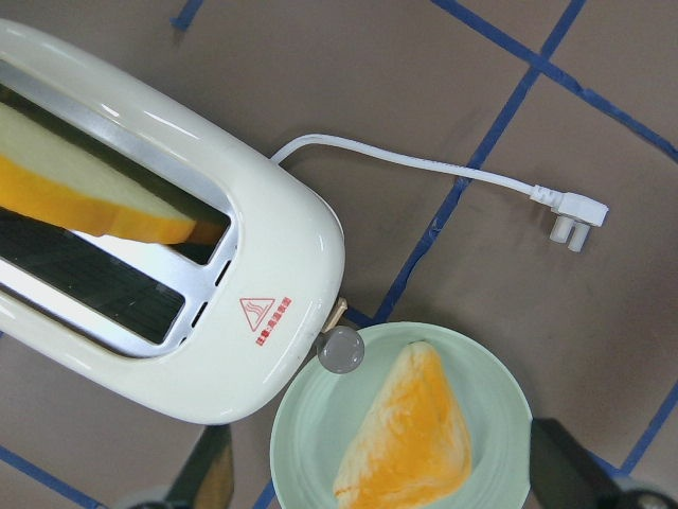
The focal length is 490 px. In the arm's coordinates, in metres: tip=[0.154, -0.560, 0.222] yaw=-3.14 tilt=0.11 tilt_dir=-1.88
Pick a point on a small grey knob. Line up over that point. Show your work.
Small grey knob: pixel (340, 345)
Spot straight below the gripper: (359, 368)
Offset right in the image ≈ -0.009 m
Offset up in the image ≈ 0.012 m
Image right, in the arm's axes = (cos(yaw), sin(yaw)) = (cos(-3.14), sin(-3.14)) = (-1.000, -0.002)
Image up, in the arm's axes = (-sin(yaw), cos(yaw)) = (0.002, -1.000)
Move = offset right × image right + offset up × image up = -0.009 × (-1.000, -0.002) + 0.012 × (0.002, -1.000) = (0.009, -0.012) m
Target = tip + move = (0.154, -0.560) + (0.009, -0.012) = (0.163, -0.572) m
Distance to move = √(0.009² + (-0.012)²) = 0.015 m
Lined up before the move (within 0.02 m)? 0.015 < 0.02, so yes
